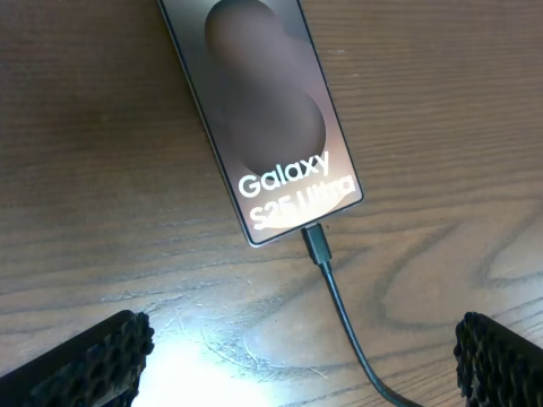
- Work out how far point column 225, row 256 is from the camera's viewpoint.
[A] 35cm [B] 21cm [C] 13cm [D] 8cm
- [B] 21cm
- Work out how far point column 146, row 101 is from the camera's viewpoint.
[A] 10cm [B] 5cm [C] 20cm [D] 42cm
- [C] 20cm
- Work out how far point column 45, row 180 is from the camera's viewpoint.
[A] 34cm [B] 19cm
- [B] 19cm
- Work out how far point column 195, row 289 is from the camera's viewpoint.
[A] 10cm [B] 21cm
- [B] 21cm
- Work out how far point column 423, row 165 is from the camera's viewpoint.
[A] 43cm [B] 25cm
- [B] 25cm
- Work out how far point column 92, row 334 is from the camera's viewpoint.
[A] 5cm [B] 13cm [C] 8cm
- [C] 8cm
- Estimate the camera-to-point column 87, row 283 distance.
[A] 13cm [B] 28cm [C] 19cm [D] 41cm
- [C] 19cm
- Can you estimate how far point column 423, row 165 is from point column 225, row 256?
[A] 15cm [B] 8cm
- [A] 15cm
